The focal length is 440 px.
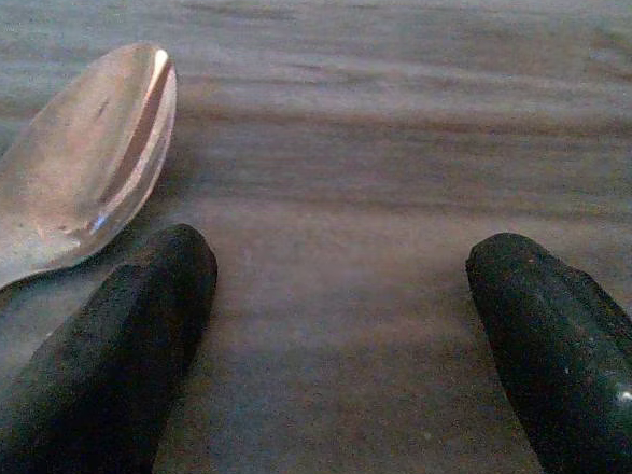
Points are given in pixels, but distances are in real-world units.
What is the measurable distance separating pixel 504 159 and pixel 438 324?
65 millimetres

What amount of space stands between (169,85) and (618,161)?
5.44 inches

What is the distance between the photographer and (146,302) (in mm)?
67

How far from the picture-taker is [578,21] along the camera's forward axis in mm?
198

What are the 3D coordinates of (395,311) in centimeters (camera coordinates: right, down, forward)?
(1.8, 1.7, 10.0)

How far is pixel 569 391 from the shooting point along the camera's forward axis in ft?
0.210

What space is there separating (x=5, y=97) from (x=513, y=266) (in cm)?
15.3

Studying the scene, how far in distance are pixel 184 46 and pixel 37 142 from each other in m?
0.073

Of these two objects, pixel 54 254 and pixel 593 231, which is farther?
pixel 593 231

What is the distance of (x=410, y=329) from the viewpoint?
0.321 ft

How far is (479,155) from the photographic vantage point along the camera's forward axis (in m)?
0.136

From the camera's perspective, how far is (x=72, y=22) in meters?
0.163

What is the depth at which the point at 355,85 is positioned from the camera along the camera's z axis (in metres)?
0.153

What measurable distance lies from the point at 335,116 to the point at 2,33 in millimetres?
126

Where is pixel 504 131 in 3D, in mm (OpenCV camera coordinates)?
(62, -35, 145)

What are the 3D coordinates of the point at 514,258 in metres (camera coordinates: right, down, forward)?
(0.038, 0.004, 0.085)

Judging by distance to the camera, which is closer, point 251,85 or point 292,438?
point 292,438

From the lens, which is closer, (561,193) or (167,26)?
(561,193)

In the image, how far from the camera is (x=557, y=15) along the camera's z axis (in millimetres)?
199

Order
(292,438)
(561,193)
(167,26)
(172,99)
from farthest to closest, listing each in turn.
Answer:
(167,26)
(561,193)
(172,99)
(292,438)

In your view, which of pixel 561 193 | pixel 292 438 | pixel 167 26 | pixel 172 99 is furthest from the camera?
pixel 167 26

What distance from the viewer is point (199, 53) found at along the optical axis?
158mm
